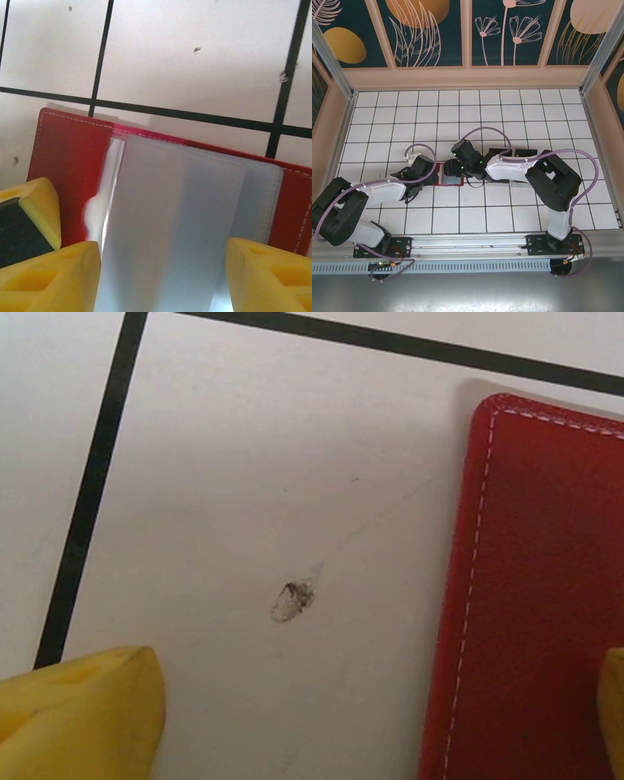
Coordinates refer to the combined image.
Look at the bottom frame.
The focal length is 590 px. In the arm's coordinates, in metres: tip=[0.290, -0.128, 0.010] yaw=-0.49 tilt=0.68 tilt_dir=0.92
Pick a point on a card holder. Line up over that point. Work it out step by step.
Card holder: pixel (613, 577)
Going straight down, the gripper lands at: (375, 671)
Offset right in the image ≈ 0.039 m
Offset up in the image ≈ 0.015 m
Image right, in the arm's axes = (cos(yaw), sin(yaw)) = (cos(-0.49), sin(-0.49)) = (0.882, -0.471)
Image up, in the arm's axes = (-sin(yaw), cos(yaw)) = (0.471, 0.882)
Move = offset right × image right + offset up × image up = 0.039 × (0.882, -0.471) + 0.015 × (0.471, 0.882) = (0.041, -0.005) m
Target = tip + move = (0.290, -0.128) + (0.041, -0.005) = (0.331, -0.133) m
Length of the move = √(0.041² + (-0.005)²) = 0.041 m
Lined up before moving (within 0.02 m)? 0.041 ≥ 0.02, so no
